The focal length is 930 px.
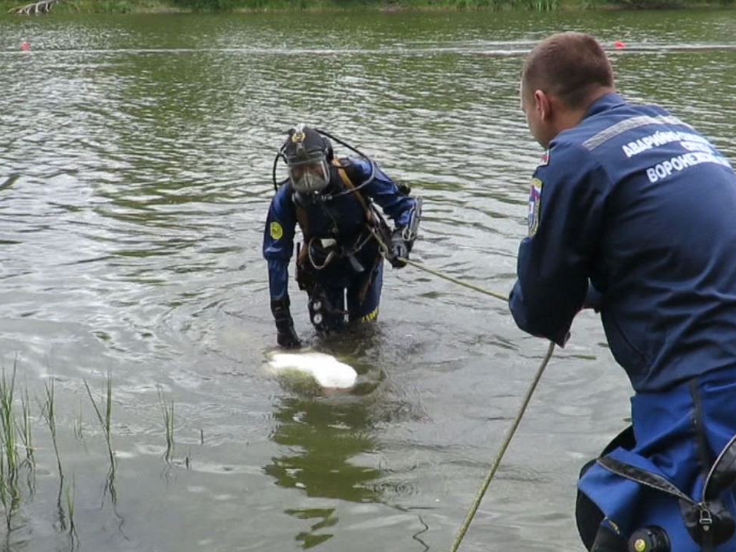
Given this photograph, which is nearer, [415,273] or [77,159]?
[415,273]

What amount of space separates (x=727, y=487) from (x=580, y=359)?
145 inches

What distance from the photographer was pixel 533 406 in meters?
5.40

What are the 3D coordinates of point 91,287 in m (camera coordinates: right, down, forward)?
(-2.26, 0.09, 7.54)

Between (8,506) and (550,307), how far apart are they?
2921mm

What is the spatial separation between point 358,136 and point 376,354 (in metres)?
7.62

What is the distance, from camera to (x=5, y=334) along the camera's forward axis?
21.4 feet

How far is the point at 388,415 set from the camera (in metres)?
5.37

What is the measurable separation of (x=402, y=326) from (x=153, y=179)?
5.51m

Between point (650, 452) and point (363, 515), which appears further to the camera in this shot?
point (363, 515)

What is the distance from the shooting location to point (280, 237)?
5.87 metres

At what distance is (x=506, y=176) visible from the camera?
10861 millimetres

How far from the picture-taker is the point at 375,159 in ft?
39.0

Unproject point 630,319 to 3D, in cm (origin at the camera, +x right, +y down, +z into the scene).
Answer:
(72, 12, 256)

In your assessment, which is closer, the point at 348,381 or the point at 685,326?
the point at 685,326

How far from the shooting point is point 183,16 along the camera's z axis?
121ft

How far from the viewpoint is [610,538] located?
2535mm

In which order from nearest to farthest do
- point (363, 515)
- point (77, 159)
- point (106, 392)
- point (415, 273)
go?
point (363, 515) < point (106, 392) < point (415, 273) < point (77, 159)

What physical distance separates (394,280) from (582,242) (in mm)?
5235

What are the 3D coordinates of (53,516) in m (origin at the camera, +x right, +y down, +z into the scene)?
(-1.46, 1.11, 4.27)

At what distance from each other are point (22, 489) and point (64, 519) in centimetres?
38

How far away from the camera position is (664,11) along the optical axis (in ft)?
111

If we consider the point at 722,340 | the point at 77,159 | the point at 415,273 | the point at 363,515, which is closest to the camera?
the point at 722,340
